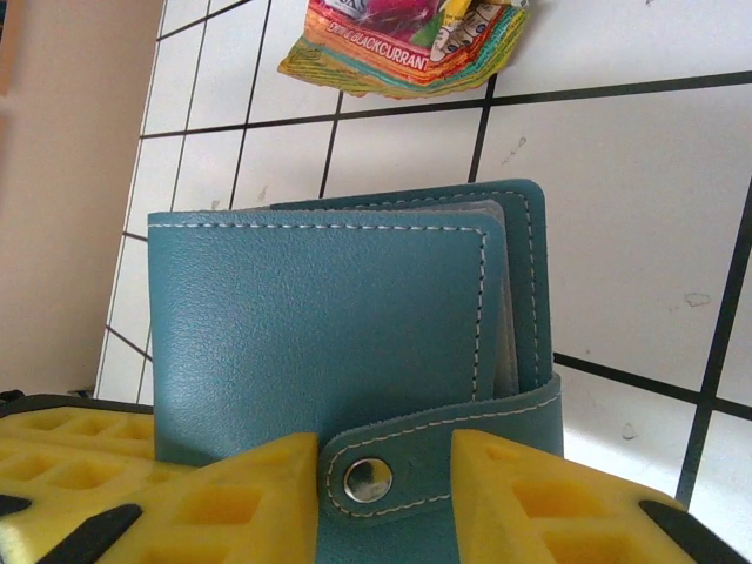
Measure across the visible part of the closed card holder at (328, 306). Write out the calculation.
Actual span ≈ 8.3 cm
Edge pixels: (154, 400), (552, 365)
Apparent span = sqrt((552 - 154)^2 + (400 - 365)^2) = 400 px
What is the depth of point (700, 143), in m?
0.148
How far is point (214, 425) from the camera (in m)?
0.093
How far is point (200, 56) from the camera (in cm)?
40.0
